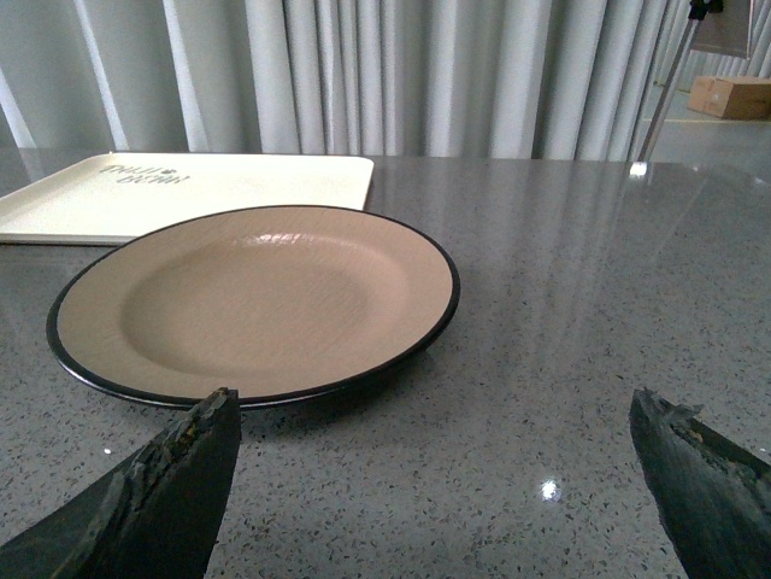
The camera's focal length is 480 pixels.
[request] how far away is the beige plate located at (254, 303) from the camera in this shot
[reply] Approx. 313 mm.
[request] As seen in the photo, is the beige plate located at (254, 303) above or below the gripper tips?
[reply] Above.
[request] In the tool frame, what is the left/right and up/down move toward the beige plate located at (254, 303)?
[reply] 94 mm left / 92 mm down.
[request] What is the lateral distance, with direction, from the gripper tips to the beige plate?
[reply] 94 mm left.
